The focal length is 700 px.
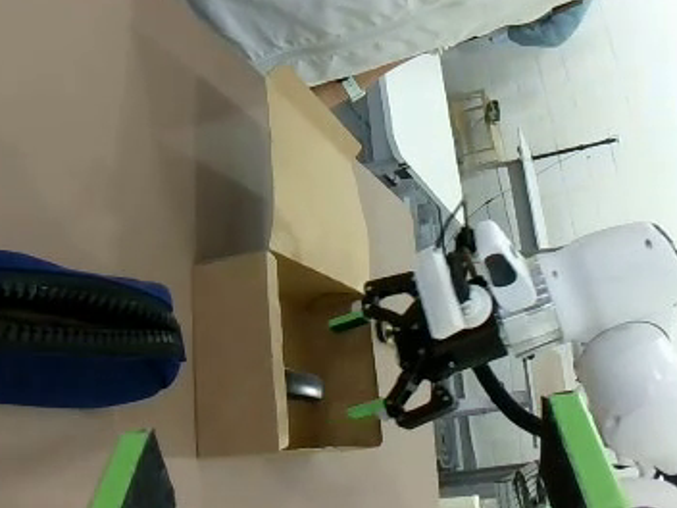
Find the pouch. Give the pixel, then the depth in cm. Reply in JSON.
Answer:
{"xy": [33, 328], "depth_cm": 34.7}

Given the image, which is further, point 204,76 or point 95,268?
point 204,76

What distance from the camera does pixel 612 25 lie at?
14.135ft

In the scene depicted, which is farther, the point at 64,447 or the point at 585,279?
the point at 585,279

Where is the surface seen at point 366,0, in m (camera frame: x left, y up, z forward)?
(-0.033, 0.296, 0.780)

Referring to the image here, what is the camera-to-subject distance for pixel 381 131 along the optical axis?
1386 mm

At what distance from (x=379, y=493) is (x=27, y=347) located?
0.733 metres

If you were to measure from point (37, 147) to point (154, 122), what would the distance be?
16.2 centimetres

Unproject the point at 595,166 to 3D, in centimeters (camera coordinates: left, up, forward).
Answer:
(-162.6, 54.7, 418.6)

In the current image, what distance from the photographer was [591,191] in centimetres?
417.4

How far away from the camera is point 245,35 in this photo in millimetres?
846

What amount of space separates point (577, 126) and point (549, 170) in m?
0.359

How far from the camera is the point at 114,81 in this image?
1.900 feet

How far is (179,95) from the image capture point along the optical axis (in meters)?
0.677

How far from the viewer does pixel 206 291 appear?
636 millimetres

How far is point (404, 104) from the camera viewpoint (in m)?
1.487

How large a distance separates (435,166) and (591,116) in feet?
10.088
